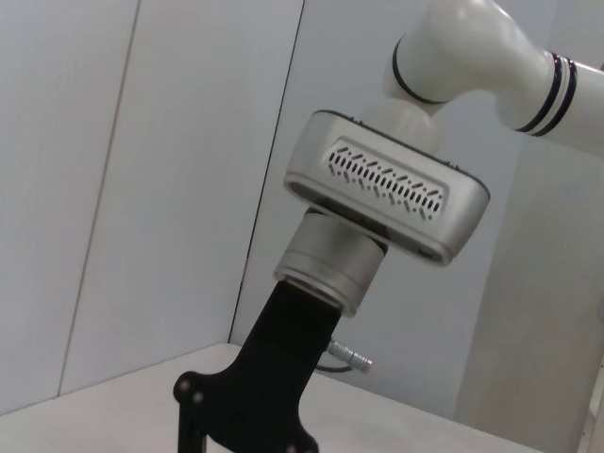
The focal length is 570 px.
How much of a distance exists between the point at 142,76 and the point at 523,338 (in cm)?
128.5

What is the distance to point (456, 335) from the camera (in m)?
0.884

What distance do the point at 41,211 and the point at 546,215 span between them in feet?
4.508

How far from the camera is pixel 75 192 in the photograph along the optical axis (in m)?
0.561

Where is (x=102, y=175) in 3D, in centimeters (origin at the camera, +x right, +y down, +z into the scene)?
(-19.8, -5.5, 59.2)

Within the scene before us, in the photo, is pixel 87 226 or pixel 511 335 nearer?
pixel 87 226

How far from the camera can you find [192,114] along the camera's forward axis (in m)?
0.717

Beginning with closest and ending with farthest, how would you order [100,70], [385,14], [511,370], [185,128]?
[100,70] → [185,128] → [385,14] → [511,370]

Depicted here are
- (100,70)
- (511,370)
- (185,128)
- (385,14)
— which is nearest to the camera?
(100,70)

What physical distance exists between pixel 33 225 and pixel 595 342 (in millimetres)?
1442

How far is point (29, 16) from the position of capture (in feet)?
1.550

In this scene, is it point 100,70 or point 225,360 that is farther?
point 225,360

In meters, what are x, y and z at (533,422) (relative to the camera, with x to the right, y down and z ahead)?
(0.622, 0.506, 1.519)

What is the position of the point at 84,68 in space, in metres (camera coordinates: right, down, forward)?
(-0.196, -0.149, 0.539)

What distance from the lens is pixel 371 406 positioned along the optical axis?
0.812 metres

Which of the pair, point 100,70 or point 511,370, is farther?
point 511,370

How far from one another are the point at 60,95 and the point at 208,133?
0.257 metres

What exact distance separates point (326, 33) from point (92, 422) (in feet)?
2.165

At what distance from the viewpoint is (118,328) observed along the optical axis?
26.36 inches

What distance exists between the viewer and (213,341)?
900mm

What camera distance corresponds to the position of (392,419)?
77.7cm

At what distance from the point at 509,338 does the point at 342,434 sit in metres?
1.001

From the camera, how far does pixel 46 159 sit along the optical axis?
0.521 m
